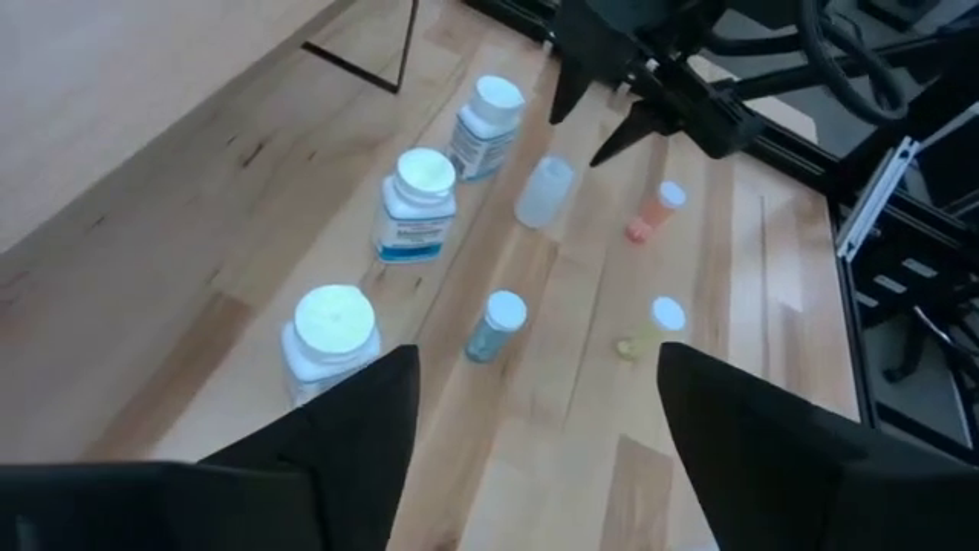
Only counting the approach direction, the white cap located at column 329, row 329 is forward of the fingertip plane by 5 in.
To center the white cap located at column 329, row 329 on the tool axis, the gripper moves 4 in left and 2 in down.
